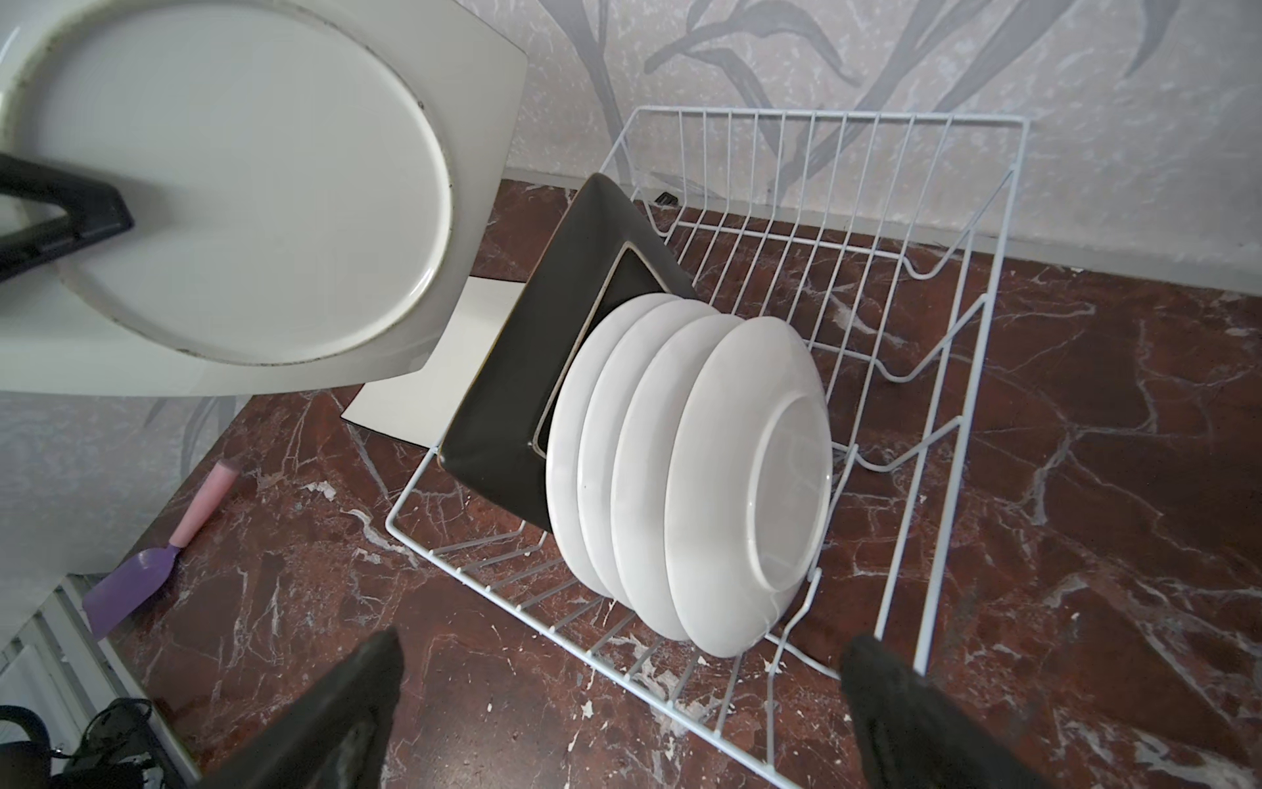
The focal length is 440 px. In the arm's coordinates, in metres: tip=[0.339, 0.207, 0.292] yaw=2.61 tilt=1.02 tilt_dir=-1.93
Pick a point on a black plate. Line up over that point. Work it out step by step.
Black plate: pixel (607, 261)
Spot straight below the gripper: (713, 667)
Offset right in the picture ≈ -0.026 m
Offset up in the picture ≈ 0.200 m
Picture right, in the arm's axes = (cos(yaw), sin(yaw)) = (cos(2.61), sin(2.61)) = (-0.862, 0.507)
Picture up, in the arm's axes = (-sin(yaw), cos(yaw)) = (-0.507, -0.862)
Move = offset right × picture right + offset up × picture up = -0.026 × (-0.862, 0.507) + 0.200 × (-0.507, -0.862) = (-0.079, -0.186) m
Goal = tip + move = (0.339, 0.207) + (-0.079, -0.186) = (0.260, 0.021) m
Length of the move = √((-0.079)² + (-0.186)²) = 0.202 m
Lined up before moving (within 0.02 m)? 0.202 ≥ 0.02, so no
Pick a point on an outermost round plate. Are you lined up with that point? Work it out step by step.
Outermost round plate: pixel (751, 458)
Spot straight below the gripper: (713, 667)
Offset right in the picture ≈ 0.042 m
Offset up in the picture ≈ 0.088 m
Picture right, in the arm's axes = (cos(yaw), sin(yaw)) = (cos(2.61), sin(2.61)) = (-0.862, 0.507)
Picture up, in the arm's axes = (-sin(yaw), cos(yaw)) = (-0.507, -0.862)
Move = offset right × picture right + offset up × picture up = 0.042 × (-0.862, 0.507) + 0.088 × (-0.507, -0.862) = (-0.081, -0.055) m
Goal = tip + move = (0.339, 0.207) + (-0.081, -0.055) = (0.258, 0.152) m
Length of the move = √((-0.081)² + (-0.055)²) = 0.098 m
Lined up (within 0.02 m)? 0.098 ≥ 0.02, so no
